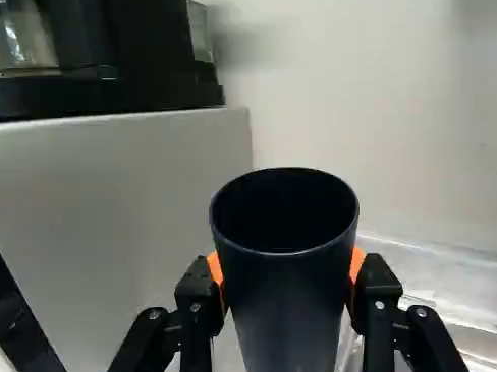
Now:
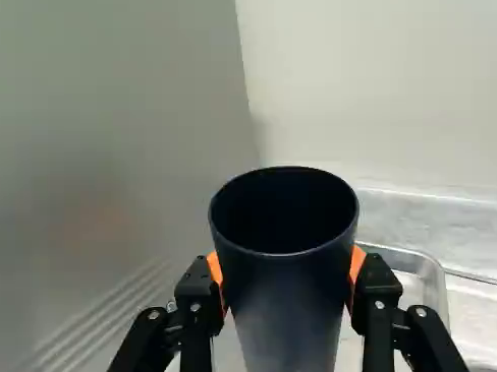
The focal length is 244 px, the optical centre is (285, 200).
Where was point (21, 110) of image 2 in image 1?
[152, 198]
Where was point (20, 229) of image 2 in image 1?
[144, 251]
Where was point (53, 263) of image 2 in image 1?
[153, 267]
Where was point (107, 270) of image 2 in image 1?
[172, 273]
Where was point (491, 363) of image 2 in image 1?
hidden
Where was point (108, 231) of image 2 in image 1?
[175, 252]
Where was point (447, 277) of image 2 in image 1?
hidden
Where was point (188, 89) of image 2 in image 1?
[220, 172]
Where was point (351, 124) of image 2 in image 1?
hidden
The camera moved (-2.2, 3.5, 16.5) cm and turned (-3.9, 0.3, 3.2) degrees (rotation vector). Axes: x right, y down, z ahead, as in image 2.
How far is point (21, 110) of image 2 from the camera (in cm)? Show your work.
In image 1: (152, 198)
Lens distortion: too large to triangulate
Depth: about 12.4 cm
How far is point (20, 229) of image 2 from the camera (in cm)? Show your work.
In image 1: (144, 251)
Lens distortion: too large to triangulate
Depth: about 13.1 cm
